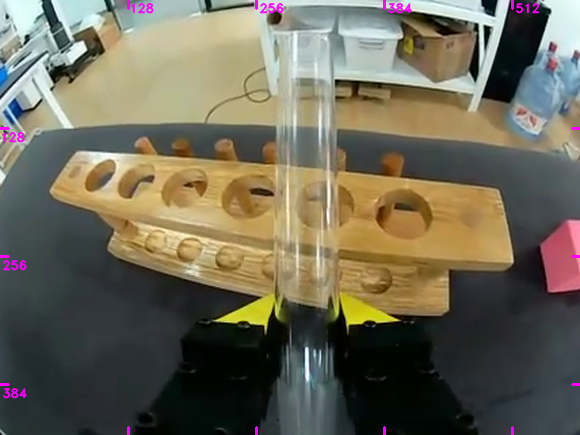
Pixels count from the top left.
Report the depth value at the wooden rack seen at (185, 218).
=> 11.0 centimetres
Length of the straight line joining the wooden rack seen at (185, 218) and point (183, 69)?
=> 225.1 centimetres
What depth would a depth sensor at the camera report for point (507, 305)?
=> 14.5 centimetres
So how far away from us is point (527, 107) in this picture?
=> 102.0 centimetres
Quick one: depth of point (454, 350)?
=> 14.0 centimetres
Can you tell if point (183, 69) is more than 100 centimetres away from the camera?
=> Yes
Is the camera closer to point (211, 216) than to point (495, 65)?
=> Yes
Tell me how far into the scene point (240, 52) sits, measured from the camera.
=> 190.4 centimetres
